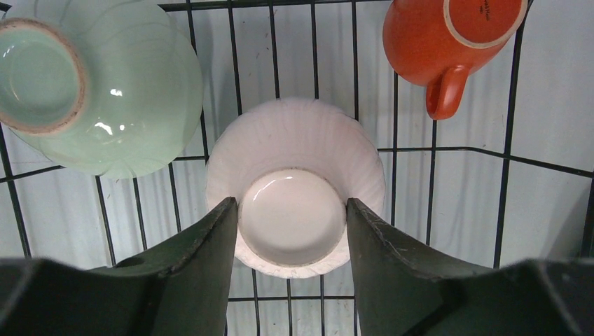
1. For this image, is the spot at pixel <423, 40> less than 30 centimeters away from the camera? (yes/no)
yes
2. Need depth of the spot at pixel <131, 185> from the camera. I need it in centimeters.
24 centimeters
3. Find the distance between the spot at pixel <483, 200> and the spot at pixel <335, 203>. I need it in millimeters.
165 millimeters
